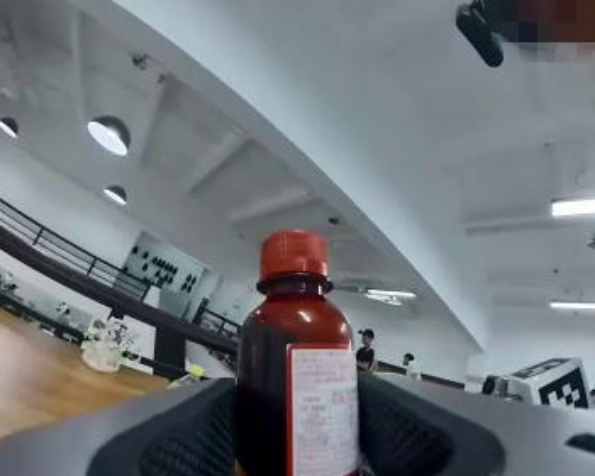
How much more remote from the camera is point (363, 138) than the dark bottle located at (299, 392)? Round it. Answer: about 1.9 meters
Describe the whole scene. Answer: A gripper holds a reddish-brown bottle with a red cap and a printed label in a large indoor space with a white ceiling and several lights. A wooden surface with a vase of flowers is at the left, along with a dark railing. Two people are visible in the background.
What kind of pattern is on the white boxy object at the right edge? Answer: A blocky black-and-white pattern
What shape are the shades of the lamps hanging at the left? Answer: The lamp shades are dome-shaped.
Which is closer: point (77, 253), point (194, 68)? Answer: point (194, 68)
